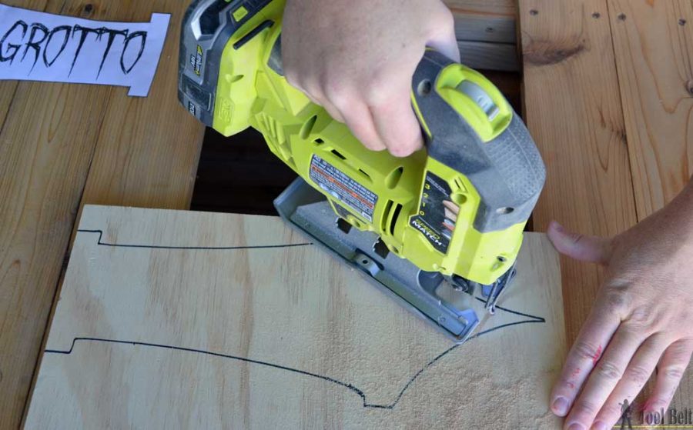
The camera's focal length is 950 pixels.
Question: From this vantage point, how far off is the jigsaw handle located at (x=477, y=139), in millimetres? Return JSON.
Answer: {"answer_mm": 581}

